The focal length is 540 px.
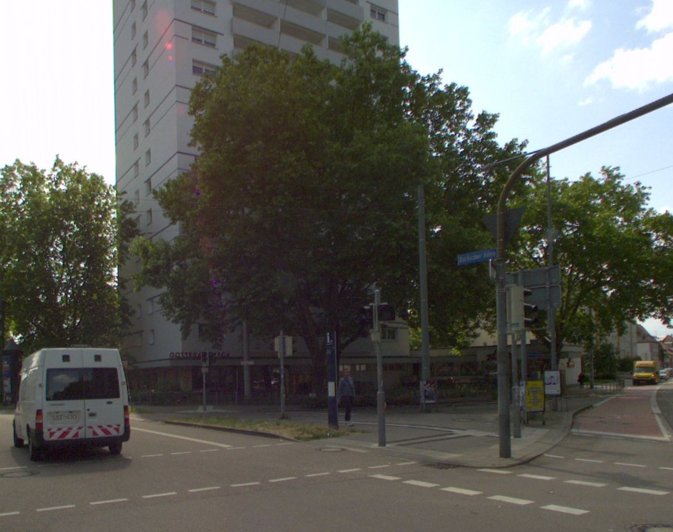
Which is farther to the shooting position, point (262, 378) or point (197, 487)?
point (262, 378)

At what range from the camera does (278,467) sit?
9.41 m

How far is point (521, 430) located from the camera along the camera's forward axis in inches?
536

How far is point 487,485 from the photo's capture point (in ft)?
25.9

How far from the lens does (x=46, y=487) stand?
7.19 meters

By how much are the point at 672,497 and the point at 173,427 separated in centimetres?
1461

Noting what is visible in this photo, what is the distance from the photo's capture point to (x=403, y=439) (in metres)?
13.1

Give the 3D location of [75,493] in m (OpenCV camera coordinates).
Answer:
(-3.77, 3.19, 6.86)

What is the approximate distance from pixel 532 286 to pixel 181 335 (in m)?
31.2

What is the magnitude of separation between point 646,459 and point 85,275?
4286cm

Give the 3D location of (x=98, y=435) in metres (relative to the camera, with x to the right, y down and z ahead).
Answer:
(-4.63, 3.18, 9.51)

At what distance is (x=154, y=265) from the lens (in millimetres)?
26475

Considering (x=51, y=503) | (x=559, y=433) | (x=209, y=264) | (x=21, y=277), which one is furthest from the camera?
(x=21, y=277)

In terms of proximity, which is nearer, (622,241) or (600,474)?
(600,474)

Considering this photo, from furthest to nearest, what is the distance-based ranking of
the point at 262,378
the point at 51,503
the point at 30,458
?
the point at 262,378, the point at 30,458, the point at 51,503

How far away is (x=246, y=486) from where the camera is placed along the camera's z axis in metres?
7.60

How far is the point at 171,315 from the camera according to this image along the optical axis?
37.0m

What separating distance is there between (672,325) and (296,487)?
140 feet

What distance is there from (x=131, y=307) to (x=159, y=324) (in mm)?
7629

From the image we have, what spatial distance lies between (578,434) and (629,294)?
30.2m

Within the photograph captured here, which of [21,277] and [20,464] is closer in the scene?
[20,464]

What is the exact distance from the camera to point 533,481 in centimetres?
831

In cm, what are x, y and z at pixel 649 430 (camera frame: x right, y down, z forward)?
(815, 444, 1589)
